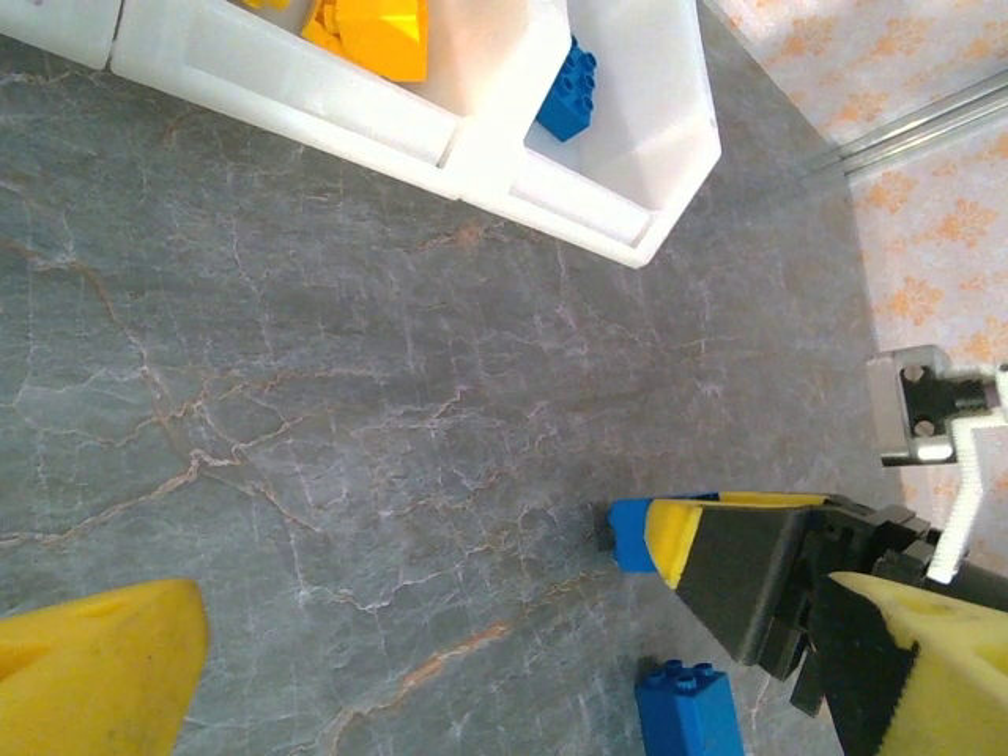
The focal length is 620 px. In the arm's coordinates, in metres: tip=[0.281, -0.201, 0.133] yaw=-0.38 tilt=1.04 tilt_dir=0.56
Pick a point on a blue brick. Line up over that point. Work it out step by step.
Blue brick: pixel (684, 701)
Where the gripper would land: (211, 596)
Gap right in the picture ~ 0.198 m
Gap up in the picture ~ -0.047 m
Picture right, in the arm's axes = (cos(yaw), sin(yaw)) = (cos(-0.38), sin(-0.38)) = (0.929, -0.371)
Picture up, in the arm's axes = (-sin(yaw), cos(yaw)) = (0.371, 0.929)
Move = gap right * picture right + gap up * picture up = 0.198 * (0.929, -0.371) + (-0.047) * (0.371, 0.929) = (0.167, -0.117) m
Target = tip + move = (0.281, -0.201) + (0.167, -0.117) = (0.448, -0.318) m
Distance to move = sqrt(0.167**2 + (-0.117)**2) = 0.204 m
Already lined up (within 0.02 m)? 0.204 >= 0.02, so no
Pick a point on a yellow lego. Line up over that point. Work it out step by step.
Yellow lego: pixel (380, 35)
Where the gripper would land: (211, 596)
Gap right in the picture ~ 0.020 m
Gap up in the picture ~ 0.191 m
Picture right, in the arm's axes = (cos(yaw), sin(yaw)) = (cos(-0.38), sin(-0.38)) = (0.929, -0.371)
Picture up, in the arm's axes = (-sin(yaw), cos(yaw)) = (0.371, 0.929)
Move = gap right * picture right + gap up * picture up = 0.020 * (0.929, -0.371) + 0.191 * (0.371, 0.929) = (0.089, 0.170) m
Target = tip + move = (0.281, -0.201) + (0.089, 0.170) = (0.370, -0.031) m
Distance to move = sqrt(0.089**2 + 0.170**2) = 0.192 m
Already lined up (within 0.02 m)? 0.192 >= 0.02, so no
